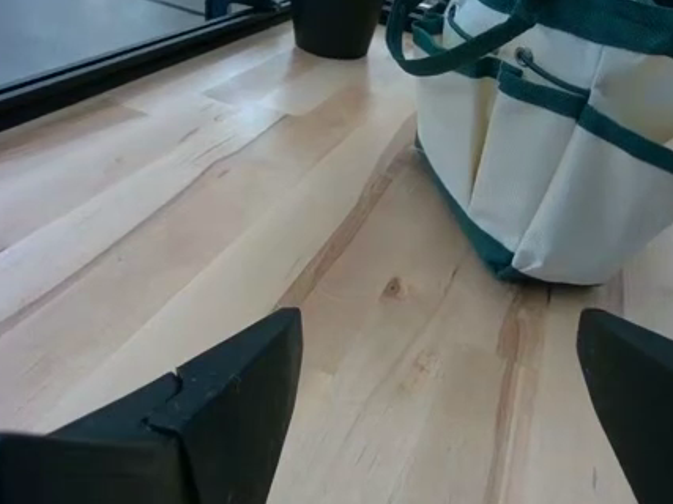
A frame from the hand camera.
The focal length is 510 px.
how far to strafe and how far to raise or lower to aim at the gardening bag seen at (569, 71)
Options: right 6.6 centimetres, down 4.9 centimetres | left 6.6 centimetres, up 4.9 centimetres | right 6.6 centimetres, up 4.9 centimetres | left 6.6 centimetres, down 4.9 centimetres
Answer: right 6.6 centimetres, up 4.9 centimetres
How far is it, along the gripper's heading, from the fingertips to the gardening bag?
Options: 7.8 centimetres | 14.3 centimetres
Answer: 14.3 centimetres
